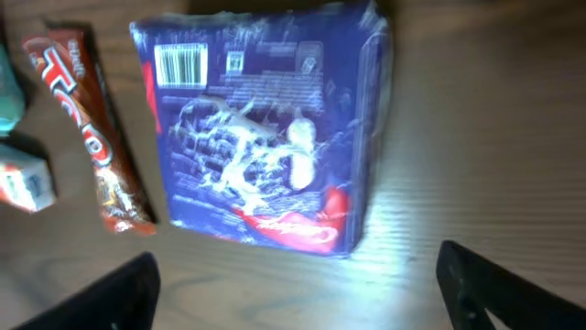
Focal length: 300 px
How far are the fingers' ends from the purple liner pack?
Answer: Approx. 8.6 centimeters
